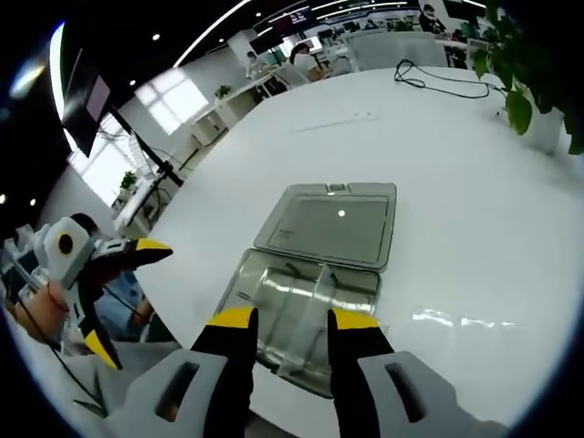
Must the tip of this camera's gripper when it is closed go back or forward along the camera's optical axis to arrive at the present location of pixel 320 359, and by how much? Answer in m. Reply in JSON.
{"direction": "forward", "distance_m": 0.036}

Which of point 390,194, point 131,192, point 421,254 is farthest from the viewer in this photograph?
point 131,192

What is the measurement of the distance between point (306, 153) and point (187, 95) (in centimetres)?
546.9

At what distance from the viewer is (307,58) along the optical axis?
1440 mm

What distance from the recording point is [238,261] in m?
0.301

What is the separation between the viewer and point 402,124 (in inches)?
12.70

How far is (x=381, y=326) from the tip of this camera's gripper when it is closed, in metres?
0.100

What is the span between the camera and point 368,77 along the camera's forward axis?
2.009ft

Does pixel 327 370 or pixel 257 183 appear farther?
pixel 257 183

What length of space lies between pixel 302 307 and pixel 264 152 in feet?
1.406

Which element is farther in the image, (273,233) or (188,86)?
(188,86)

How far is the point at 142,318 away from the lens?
555 millimetres

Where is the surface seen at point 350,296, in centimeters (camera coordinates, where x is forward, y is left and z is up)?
(19.1, -6.3, -7.8)

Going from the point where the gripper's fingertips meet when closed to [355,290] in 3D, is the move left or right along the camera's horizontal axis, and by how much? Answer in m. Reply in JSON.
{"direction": "right", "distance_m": 0.064}

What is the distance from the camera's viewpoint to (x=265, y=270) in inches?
10.08

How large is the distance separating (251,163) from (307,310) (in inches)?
17.25

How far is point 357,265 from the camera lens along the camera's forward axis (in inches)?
6.59

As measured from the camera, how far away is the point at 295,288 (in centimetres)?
22.7

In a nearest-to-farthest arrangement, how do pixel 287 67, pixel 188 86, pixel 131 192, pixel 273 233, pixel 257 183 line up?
1. pixel 273 233
2. pixel 257 183
3. pixel 287 67
4. pixel 131 192
5. pixel 188 86

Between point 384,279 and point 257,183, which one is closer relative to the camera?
point 384,279

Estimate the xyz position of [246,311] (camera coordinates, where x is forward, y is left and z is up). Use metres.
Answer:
(0.096, 0.025, -0.049)

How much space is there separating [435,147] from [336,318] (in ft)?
1.086

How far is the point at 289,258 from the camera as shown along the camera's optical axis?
214mm

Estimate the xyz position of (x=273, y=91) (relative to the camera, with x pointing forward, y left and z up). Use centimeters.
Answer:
(335.0, 40.1, 275.2)

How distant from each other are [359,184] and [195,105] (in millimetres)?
5580

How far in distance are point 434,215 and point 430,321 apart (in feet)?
0.422

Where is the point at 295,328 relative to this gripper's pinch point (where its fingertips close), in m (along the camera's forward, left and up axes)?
(0.070, 0.001, -0.057)
